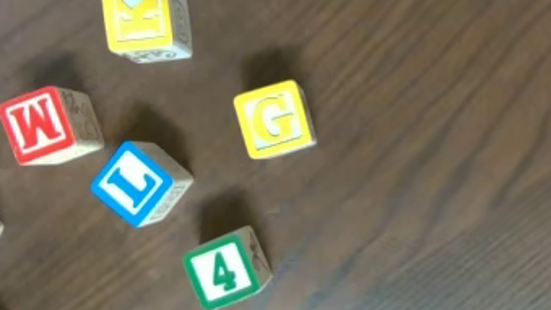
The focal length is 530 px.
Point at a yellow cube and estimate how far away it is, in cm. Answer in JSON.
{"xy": [268, 107], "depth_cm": 24.3}
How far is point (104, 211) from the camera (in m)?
0.280
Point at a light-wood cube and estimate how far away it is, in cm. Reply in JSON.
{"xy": [225, 265], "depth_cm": 25.0}
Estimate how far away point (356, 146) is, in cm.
27.5
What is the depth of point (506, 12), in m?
0.268
